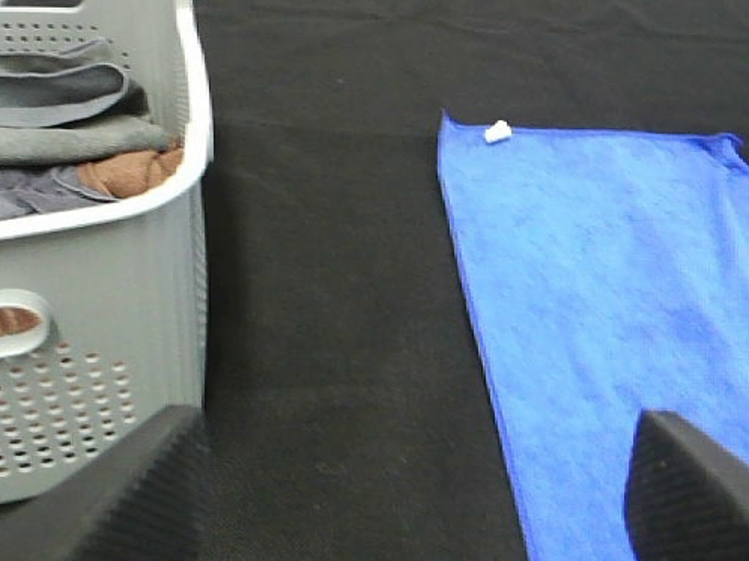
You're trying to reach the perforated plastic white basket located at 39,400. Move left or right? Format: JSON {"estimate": "left"}
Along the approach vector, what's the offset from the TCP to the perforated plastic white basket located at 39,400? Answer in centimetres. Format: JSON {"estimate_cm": 20.6}
